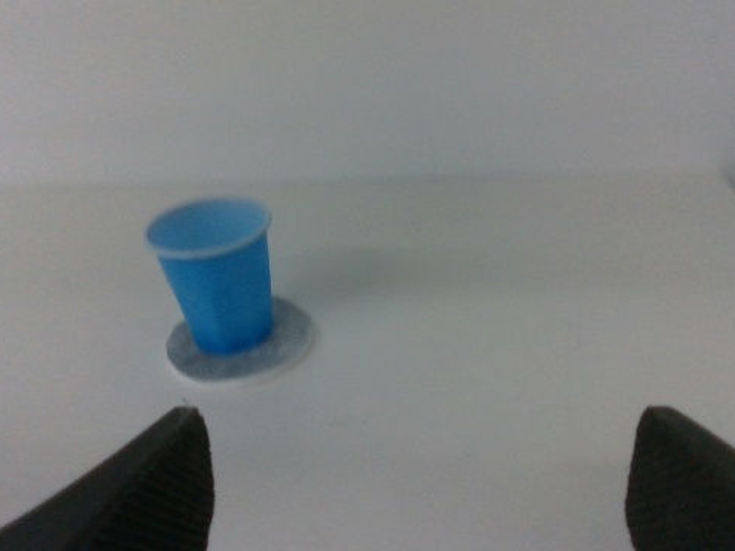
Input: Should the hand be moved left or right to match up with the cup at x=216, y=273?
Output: left
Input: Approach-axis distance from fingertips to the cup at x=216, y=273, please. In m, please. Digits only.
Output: 0.250
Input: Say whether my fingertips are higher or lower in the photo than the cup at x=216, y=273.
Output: lower
